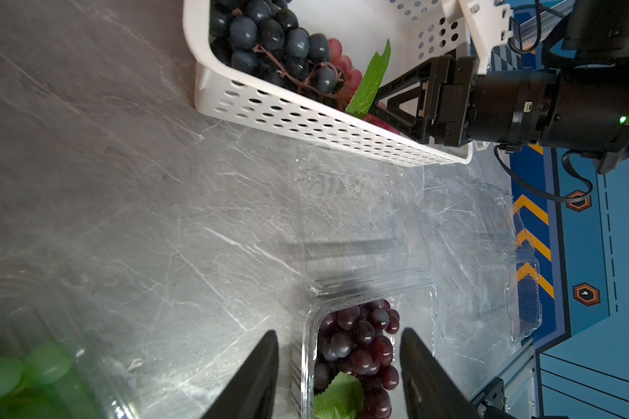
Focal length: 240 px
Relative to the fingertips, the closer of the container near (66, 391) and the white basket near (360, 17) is the container.
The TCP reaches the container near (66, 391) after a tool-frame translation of 153 millimeters left, 61 millimeters down and 15 millimeters forward.
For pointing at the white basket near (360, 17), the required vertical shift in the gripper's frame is up.
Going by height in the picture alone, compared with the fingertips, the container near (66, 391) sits lower.
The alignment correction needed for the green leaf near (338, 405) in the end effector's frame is 2 millimeters left and 130 millimeters down.
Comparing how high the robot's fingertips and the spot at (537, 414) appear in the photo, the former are higher.
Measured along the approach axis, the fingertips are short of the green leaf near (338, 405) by 42 millimeters.
